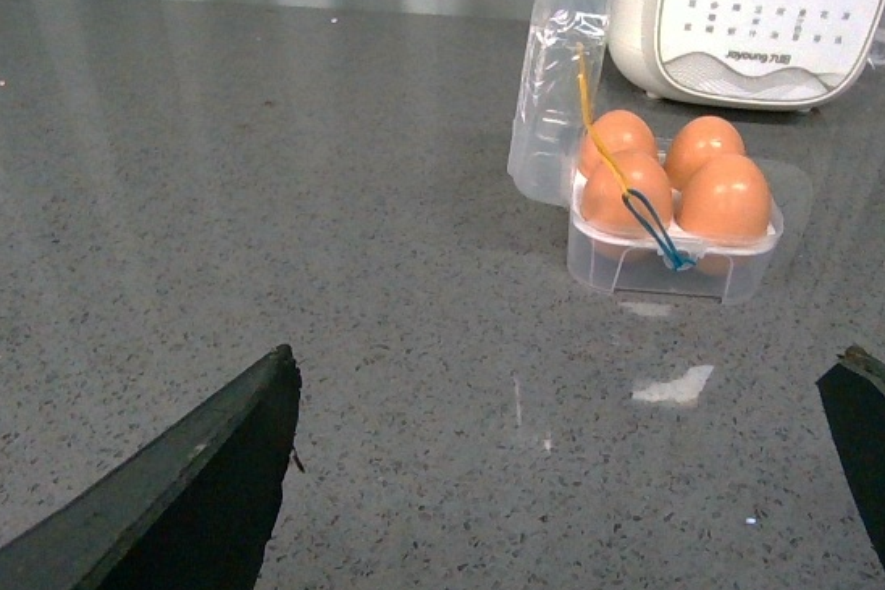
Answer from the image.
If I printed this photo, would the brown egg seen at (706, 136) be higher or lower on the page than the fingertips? The brown egg seen at (706, 136) is higher in the photo.
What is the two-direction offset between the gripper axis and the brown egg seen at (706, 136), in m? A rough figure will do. The gripper should go 0.10 metres right and 0.05 metres down.
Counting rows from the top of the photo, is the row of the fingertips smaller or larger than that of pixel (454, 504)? The row number is smaller for the fingertips.
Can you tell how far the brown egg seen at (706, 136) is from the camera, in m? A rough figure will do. The depth is 0.33 metres.
